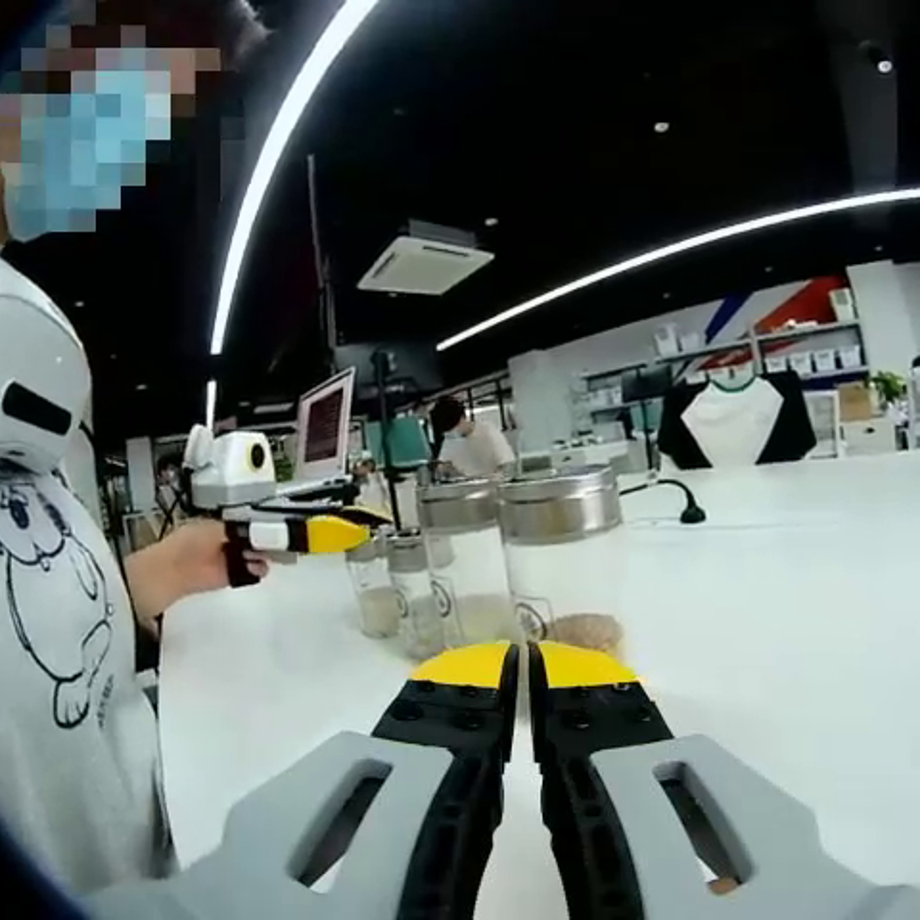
To push the shorter bottle at 405,547 closer to the silver lid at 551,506, which way in the camera image should the gripper shove it, left or right?
Answer:
Right
Suppose a gust pushed the shorter bottle at 405,547 leftward in the camera's view. Would that bring it nearer to the silver lid side to side?
Answer:
No
